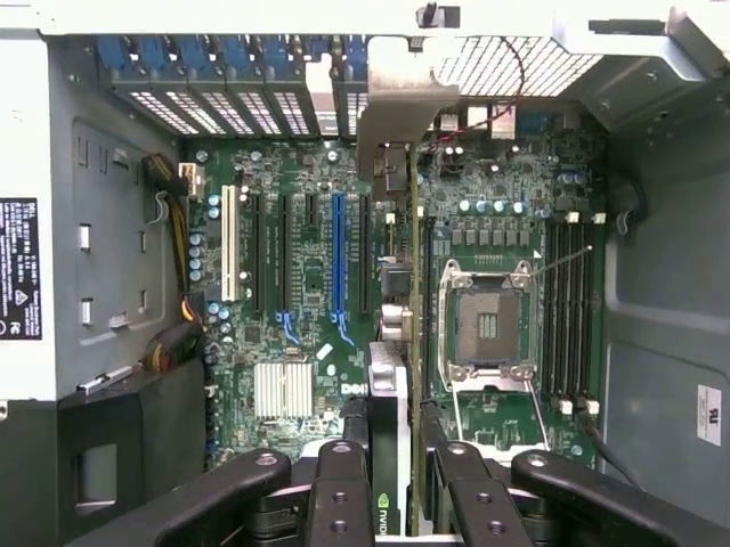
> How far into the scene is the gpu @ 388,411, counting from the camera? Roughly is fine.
Somewhere near 13cm.
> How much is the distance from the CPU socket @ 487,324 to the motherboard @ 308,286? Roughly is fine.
Straight line: 14cm.
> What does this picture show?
A robot gripper holds a graphics card over the motherboard inside an open desktop computer case.
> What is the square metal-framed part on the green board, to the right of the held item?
A CPU socket
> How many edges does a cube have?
A cube has twelve edges.
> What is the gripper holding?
A graphics card
